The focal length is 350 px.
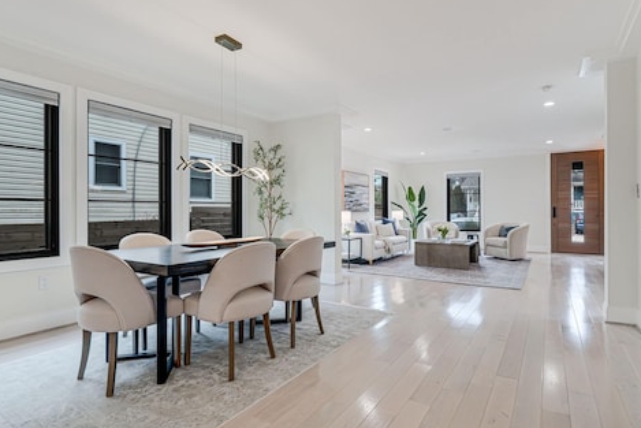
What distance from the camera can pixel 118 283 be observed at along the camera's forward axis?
2112 millimetres

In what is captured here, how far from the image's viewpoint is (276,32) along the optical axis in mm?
2876

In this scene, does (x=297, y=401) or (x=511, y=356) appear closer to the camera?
(x=297, y=401)

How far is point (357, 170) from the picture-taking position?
8.30 meters

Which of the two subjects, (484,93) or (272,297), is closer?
(272,297)

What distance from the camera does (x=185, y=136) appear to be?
443 centimetres

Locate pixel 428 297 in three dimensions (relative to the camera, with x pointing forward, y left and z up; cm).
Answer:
(428, -135, -103)

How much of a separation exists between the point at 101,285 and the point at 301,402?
4.42 feet

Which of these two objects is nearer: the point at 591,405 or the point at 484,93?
the point at 591,405

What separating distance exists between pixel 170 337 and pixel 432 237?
634 cm

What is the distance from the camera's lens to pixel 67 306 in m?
3.43

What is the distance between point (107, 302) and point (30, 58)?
8.25 feet

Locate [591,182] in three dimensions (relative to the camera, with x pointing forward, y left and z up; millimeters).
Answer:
(7901, -6376, 746)

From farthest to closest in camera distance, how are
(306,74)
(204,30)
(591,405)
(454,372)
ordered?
1. (306,74)
2. (204,30)
3. (454,372)
4. (591,405)

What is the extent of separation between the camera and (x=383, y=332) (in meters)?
3.08

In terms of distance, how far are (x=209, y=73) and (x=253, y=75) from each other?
18.2 inches

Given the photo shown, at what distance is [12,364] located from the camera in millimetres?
2543

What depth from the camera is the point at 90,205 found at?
3.65 m

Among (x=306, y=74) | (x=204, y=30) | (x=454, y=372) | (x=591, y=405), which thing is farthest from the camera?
(x=306, y=74)

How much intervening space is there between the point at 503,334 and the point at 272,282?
6.78 feet

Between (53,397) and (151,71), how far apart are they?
310cm

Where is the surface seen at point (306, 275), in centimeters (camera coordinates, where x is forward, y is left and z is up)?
(301, 11, -53)

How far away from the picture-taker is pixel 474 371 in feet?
7.58
